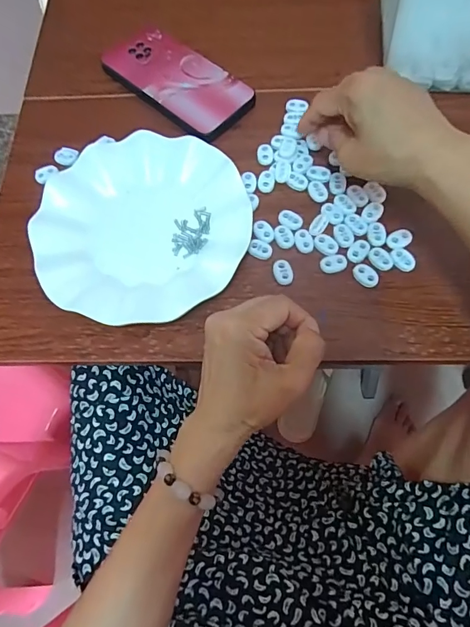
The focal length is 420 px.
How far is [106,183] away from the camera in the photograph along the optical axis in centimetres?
40.1

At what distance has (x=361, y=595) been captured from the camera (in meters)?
0.399

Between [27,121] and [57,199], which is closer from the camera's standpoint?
[57,199]

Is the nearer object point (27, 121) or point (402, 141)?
point (402, 141)

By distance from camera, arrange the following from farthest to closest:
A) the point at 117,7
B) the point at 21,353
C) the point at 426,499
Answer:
the point at 117,7
the point at 426,499
the point at 21,353

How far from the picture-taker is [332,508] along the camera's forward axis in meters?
0.477

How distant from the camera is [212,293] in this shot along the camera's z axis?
13.36 inches

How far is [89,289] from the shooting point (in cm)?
35.4

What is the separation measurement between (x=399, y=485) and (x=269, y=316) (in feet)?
1.021

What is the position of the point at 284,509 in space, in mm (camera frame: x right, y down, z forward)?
(58, 232, 498)

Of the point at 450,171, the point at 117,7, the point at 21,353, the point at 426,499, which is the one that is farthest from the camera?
the point at 117,7

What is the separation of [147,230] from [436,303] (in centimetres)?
25.9

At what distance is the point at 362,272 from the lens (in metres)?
0.357

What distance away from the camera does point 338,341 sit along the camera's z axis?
0.344 meters

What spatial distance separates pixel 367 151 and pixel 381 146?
1.0 cm

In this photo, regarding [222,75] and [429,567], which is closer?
[429,567]

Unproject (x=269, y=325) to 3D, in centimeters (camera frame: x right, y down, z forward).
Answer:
(2.4, 0.8, 28.7)

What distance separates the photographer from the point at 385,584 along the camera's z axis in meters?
0.400

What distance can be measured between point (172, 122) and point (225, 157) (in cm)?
9.3

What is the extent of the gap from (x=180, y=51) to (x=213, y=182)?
0.604 feet

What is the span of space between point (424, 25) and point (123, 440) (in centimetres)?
50.9

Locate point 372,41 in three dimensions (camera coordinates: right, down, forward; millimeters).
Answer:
(148, -293, 452)

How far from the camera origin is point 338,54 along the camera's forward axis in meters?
0.452
